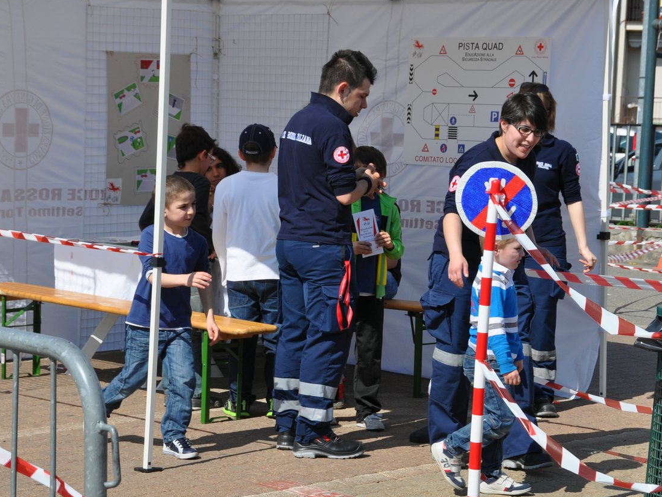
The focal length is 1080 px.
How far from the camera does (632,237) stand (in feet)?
55.7

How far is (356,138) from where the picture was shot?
28.8 feet

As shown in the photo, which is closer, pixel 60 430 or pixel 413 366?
pixel 60 430

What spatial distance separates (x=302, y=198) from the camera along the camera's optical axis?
19.4 feet

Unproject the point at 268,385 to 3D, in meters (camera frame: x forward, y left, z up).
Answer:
(7.35, 0.42, -0.92)

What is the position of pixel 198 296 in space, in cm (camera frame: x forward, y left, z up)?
(769, 94, -34)

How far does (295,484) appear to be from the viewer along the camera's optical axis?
5494mm

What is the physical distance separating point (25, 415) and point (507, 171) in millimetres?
3618

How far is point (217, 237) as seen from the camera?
692cm

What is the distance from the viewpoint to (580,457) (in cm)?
614

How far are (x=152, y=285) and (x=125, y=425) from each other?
1.32 m

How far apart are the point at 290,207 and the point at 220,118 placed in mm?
3730

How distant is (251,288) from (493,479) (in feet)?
7.28

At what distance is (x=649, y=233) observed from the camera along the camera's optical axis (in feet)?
55.4

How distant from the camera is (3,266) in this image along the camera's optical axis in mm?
8469

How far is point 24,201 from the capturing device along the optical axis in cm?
852

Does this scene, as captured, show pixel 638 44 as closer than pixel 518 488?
No

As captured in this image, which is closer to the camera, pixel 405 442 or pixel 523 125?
pixel 523 125

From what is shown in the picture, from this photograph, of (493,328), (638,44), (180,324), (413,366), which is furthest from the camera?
(638,44)

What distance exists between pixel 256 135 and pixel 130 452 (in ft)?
6.84

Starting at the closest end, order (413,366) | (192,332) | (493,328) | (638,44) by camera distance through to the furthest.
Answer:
(493,328), (192,332), (413,366), (638,44)

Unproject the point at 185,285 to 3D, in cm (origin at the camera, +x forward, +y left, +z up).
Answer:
(582, 78, -20)

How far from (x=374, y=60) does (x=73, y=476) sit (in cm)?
431
